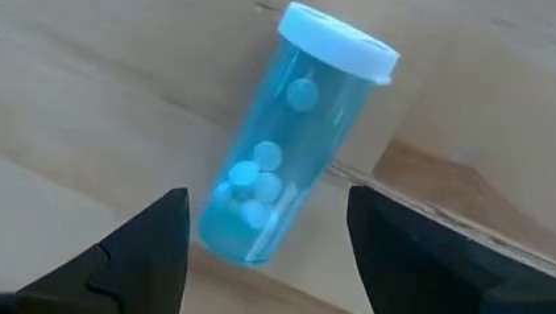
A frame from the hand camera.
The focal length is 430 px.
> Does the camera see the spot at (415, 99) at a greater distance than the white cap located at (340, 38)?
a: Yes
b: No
a: Yes
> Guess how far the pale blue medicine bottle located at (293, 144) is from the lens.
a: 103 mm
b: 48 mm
a: 103 mm
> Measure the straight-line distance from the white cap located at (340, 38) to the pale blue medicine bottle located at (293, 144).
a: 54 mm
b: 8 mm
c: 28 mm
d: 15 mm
c: 28 mm
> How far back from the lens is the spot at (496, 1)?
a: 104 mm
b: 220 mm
a: 104 mm
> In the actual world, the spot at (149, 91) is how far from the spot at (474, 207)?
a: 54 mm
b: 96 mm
b: 96 mm
